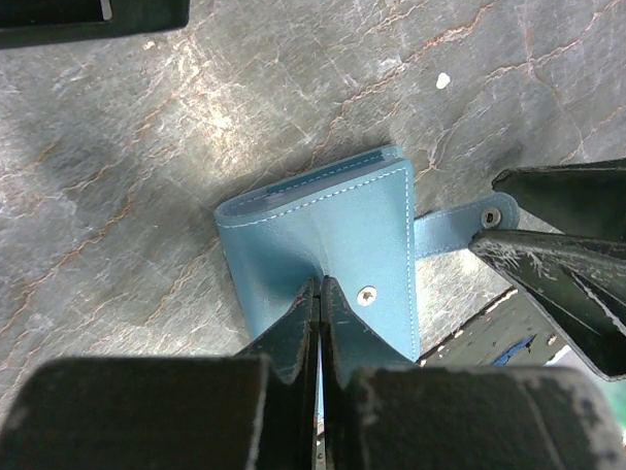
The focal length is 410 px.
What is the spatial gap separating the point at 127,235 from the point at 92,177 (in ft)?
0.067

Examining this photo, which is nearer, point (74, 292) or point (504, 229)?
point (74, 292)

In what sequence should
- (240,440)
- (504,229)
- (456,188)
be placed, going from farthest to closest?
(456,188) → (504,229) → (240,440)

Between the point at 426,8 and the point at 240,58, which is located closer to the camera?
the point at 240,58

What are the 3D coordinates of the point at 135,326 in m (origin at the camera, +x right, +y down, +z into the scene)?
(-0.061, 0.031, 0.139)

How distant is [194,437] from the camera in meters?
0.030

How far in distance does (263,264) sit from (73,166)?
62mm

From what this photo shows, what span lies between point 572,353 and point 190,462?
41.7 centimetres

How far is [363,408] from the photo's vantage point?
0.032m

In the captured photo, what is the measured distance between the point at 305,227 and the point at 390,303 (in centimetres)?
6.0

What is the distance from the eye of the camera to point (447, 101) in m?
0.170

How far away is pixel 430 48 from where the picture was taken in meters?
0.155

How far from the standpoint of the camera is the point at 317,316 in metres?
0.109

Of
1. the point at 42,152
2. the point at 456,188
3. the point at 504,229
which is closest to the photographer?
the point at 42,152

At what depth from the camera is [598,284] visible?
0.150 meters

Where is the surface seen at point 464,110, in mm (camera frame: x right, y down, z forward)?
(68, -55, 178)

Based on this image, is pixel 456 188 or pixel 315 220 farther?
pixel 456 188

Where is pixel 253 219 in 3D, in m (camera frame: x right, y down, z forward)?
(-0.019, -0.005, 0.128)

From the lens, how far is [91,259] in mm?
124

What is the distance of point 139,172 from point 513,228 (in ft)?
0.488

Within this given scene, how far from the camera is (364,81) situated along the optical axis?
147 mm

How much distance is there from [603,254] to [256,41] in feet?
0.461

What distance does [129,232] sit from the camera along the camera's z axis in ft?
0.414
